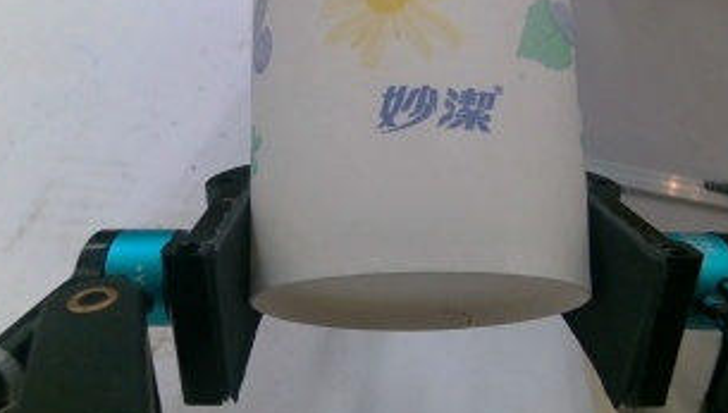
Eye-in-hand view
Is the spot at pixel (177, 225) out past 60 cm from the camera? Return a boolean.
false
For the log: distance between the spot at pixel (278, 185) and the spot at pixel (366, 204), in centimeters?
around 1.4 cm
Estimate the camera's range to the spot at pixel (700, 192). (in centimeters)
around 96.4 cm
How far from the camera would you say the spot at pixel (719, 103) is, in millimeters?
around 1573 mm
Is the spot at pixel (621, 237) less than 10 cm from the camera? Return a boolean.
true
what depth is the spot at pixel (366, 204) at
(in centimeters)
around 6.2 cm
